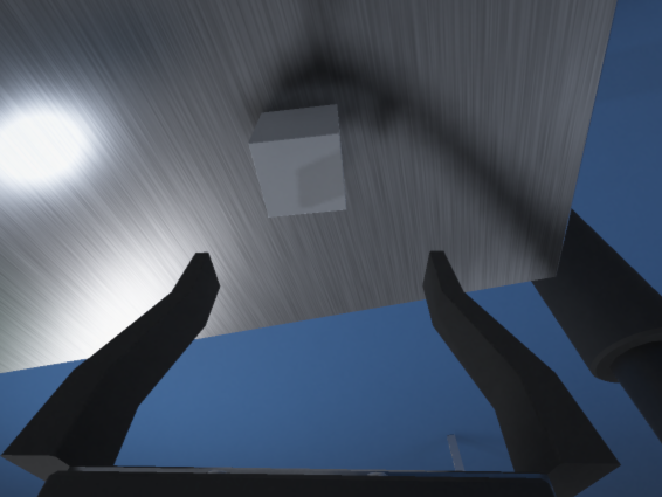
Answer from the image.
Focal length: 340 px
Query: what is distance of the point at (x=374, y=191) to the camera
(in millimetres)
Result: 217 mm
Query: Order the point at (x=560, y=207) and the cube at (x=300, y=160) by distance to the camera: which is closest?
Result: The cube at (x=300, y=160)
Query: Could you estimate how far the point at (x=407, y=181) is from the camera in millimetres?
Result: 213 mm
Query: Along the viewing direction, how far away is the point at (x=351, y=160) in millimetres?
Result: 203 mm
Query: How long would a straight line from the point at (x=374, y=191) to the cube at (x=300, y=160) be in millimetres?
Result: 73 mm
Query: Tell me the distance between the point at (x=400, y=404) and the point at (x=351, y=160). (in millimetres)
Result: 1832 mm
